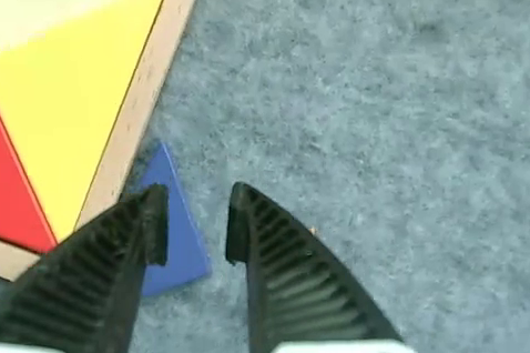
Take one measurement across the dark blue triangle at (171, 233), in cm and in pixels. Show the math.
Actual span ≈ 4.7 cm
Opposite edges: (164, 143), (176, 286)
Span in pixels = √((176 − 164)² + (286 − 143)²) = 144 px
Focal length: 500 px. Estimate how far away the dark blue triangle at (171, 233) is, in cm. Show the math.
Distance = focal length × actual span ÷ span in pixels = 500 × 4.7 ÷ 144 = 16.3 cm
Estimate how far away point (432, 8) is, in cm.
17.8
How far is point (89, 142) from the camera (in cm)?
16.5
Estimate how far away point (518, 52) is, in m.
0.177
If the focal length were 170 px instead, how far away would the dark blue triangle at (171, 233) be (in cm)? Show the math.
Distance = focal length × actual span ÷ span in pixels = 170 × 4.7 ÷ 144 = 5.5 cm
